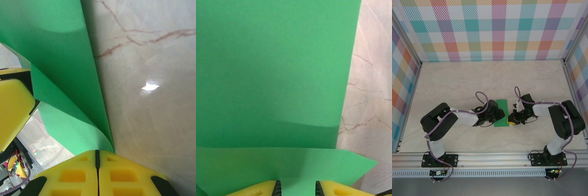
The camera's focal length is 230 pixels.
The depth of the paper at pixel column 241, row 69 is 0.084 metres.
The additional distance from the camera to pixel column 384, row 119, beyond pixel column 228, row 5, is 0.090 metres.
The distance between the lens and pixel column 270, row 21 is 0.090 metres.
Measured from the camera, the farther of pixel column 285, row 78 and pixel column 384, row 60 is pixel column 384, row 60.
Pixel column 304, row 181 sits 0.103 metres from the camera.
The distance from the camera to pixel column 237, row 110 comes out to 0.085 metres.
